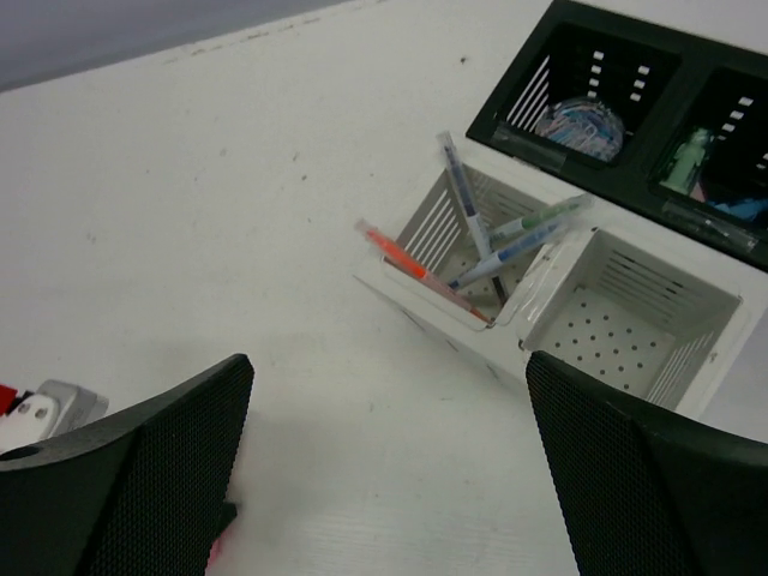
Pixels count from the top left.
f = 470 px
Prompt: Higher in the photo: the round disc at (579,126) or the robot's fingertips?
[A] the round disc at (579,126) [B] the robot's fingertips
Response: A

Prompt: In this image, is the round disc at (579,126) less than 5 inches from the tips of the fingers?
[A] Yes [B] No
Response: B

